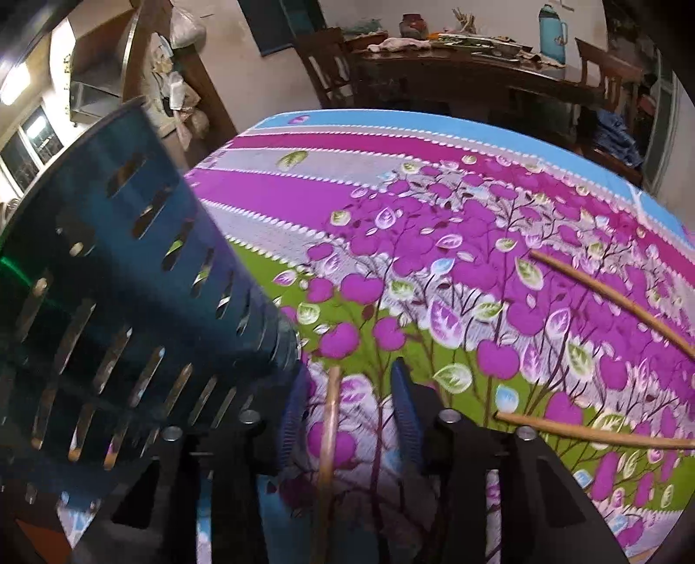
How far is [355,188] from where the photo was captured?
21.1 cm

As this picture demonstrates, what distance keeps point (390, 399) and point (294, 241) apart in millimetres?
130

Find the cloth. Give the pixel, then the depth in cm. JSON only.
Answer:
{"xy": [435, 208], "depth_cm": 17.8}

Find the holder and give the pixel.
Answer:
(113, 304)

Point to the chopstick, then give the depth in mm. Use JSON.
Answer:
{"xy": [328, 438], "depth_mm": 111}

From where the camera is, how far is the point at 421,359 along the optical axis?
12.3cm

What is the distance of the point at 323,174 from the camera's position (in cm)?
23.6

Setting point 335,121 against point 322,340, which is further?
point 335,121

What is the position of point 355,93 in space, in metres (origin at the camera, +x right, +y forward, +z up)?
(0.062, 1.408, 1.341)

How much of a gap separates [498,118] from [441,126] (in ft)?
3.170

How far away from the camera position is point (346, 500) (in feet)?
0.307

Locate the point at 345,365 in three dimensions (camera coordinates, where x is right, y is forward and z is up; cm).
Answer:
(-0.1, 13.1, -3.5)

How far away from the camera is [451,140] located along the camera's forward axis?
0.231m

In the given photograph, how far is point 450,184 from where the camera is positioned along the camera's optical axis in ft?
0.623

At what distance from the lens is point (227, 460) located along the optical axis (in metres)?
0.055

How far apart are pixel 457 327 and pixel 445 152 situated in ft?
0.603

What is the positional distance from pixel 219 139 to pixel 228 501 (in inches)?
58.78

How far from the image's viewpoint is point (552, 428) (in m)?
0.085

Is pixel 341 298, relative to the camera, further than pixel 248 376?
Yes

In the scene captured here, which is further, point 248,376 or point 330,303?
point 330,303
